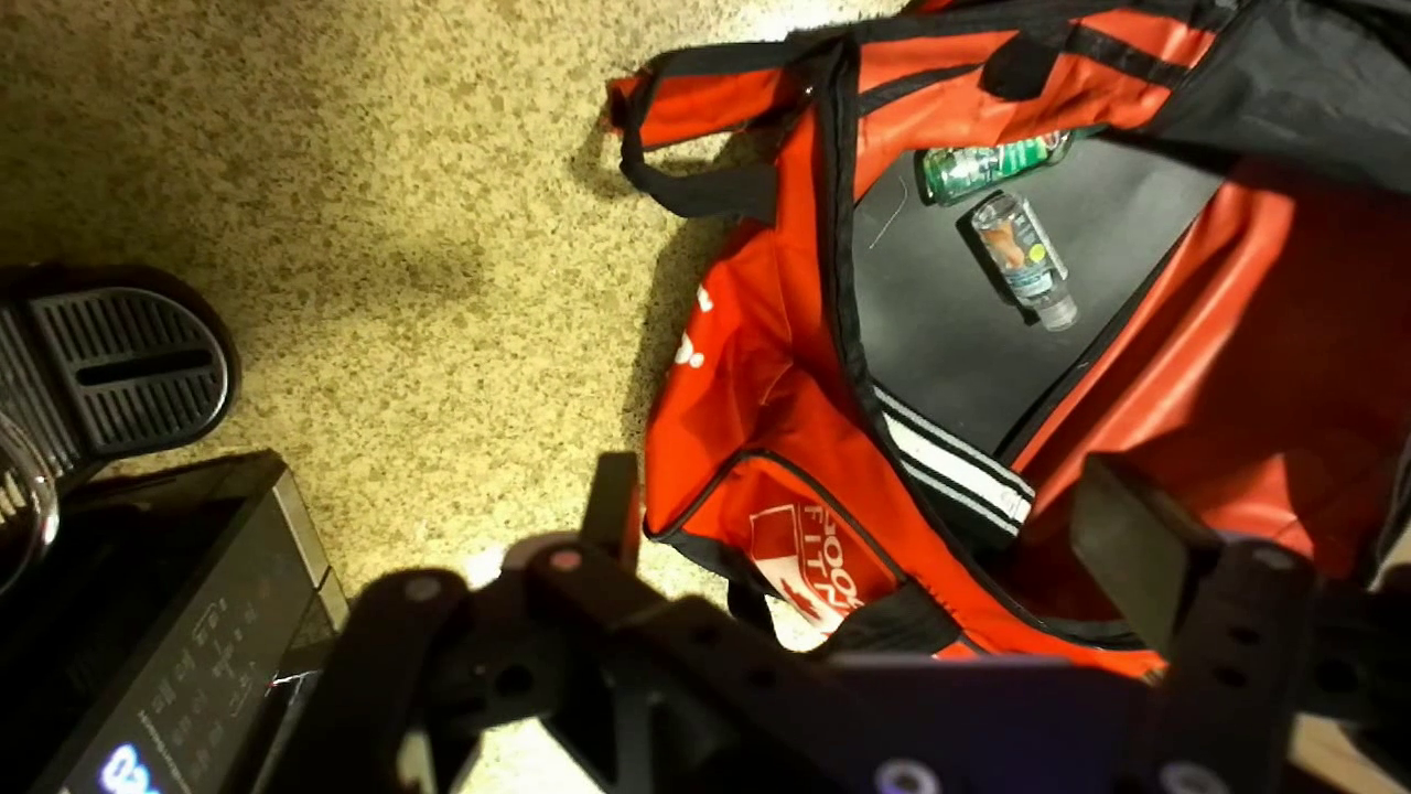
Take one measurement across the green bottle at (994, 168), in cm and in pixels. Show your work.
Physical size ~ 8.8 cm
Opposite edges: (918, 179), (1060, 160)
Size in pixels = sqrt((1060 - 918)**2 + (179 - 160)**2) = 143 px
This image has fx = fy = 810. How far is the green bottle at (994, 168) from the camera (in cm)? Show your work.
Distance = focal length * physical size / size in pixels = 810 * 8.8 / 143 = 49.8 cm
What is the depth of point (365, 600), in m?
0.105
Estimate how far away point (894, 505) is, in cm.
40.6
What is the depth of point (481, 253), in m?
0.489
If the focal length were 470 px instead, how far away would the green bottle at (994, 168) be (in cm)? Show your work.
Distance = focal length * physical size / size in pixels = 470 * 8.8 / 143 = 28.9 cm
